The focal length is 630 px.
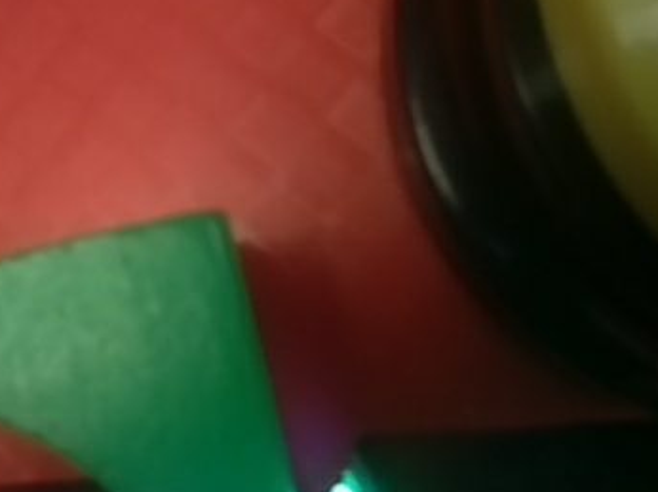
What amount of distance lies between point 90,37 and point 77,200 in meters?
0.021

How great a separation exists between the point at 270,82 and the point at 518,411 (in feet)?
0.162

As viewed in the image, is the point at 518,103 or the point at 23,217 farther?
the point at 23,217

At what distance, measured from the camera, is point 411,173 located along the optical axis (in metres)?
0.070

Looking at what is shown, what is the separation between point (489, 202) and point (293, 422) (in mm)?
35

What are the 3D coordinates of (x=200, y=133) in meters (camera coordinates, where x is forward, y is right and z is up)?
(0.078, -0.016, 0.014)

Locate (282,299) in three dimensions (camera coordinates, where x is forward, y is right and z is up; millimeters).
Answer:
(76, -6, -6)

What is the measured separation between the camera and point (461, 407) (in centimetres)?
7.6

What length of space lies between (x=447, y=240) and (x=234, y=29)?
37 millimetres

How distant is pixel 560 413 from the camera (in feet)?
0.250

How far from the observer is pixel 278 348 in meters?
0.076

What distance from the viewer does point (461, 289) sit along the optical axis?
76mm

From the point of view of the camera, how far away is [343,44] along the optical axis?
78 millimetres

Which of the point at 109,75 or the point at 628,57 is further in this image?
the point at 109,75

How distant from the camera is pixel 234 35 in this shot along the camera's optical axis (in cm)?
7.8

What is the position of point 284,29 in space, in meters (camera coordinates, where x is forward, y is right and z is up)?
(0.079, -0.005, 0.027)

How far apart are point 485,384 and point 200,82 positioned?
5.0 centimetres

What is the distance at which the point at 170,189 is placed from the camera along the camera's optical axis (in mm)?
77

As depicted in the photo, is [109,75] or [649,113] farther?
[109,75]

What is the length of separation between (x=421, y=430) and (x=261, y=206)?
0.033 metres

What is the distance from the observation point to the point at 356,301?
0.250 feet
